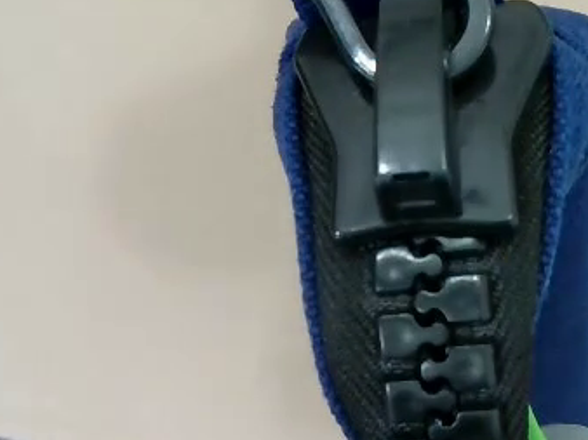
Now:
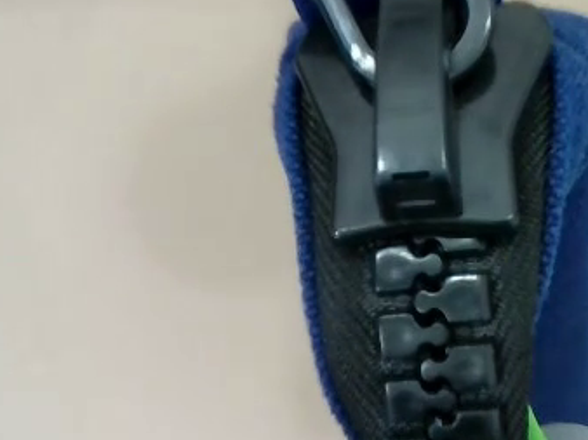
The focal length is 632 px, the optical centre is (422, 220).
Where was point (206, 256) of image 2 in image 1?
[121, 202]
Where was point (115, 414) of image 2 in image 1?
[37, 373]
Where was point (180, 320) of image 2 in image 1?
[96, 272]
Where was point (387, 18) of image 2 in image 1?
on the gripper
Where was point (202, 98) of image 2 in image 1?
[116, 32]
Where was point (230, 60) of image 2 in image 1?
out of view
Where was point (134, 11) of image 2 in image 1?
out of view
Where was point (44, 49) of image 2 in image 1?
out of view
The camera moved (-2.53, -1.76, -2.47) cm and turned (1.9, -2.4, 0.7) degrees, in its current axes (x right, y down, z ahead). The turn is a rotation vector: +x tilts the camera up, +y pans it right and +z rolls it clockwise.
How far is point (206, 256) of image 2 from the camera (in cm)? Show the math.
Same point in image 1: (121, 202)
Lens distortion: too large to triangulate
Estimated depth: about 34.2 cm
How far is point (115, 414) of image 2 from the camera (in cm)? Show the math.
Same point in image 1: (37, 373)
Lens distortion: too large to triangulate
Estimated depth: about 37.9 cm
